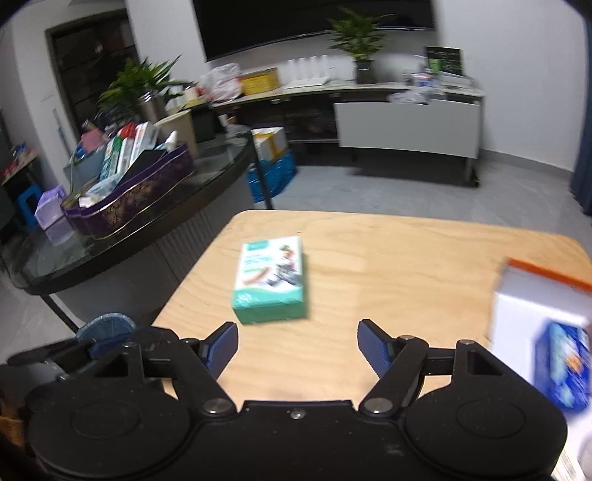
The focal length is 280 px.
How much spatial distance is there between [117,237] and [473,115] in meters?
1.181

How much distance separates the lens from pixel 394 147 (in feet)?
3.443

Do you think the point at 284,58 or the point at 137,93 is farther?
the point at 284,58

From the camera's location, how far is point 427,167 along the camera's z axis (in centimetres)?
126.8

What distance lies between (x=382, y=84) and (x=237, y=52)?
0.936 meters

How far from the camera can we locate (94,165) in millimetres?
487

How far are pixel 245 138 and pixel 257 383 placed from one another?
56.3 cm

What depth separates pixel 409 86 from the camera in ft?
3.096

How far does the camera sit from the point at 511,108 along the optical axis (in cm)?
98.2

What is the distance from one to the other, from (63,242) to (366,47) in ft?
4.571

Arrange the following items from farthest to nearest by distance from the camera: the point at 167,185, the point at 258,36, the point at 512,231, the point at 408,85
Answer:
the point at 258,36, the point at 408,85, the point at 167,185, the point at 512,231

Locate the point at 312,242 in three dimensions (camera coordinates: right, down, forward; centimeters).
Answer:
(1.9, -2.3, 35.9)

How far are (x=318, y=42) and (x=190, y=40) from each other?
0.934 m

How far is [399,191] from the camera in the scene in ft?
3.741

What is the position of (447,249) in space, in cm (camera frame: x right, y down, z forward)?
(18.4, -1.2, 30.4)

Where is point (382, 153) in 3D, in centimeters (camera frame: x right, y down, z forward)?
(48.4, -60.9, 144.6)

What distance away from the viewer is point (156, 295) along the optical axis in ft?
1.640

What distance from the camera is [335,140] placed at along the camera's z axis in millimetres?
1243

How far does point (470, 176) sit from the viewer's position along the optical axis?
110.6cm

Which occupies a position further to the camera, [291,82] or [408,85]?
[291,82]

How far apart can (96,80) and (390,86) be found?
3479mm

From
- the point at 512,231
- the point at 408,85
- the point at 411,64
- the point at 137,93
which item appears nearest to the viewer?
the point at 512,231

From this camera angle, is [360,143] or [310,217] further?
[360,143]
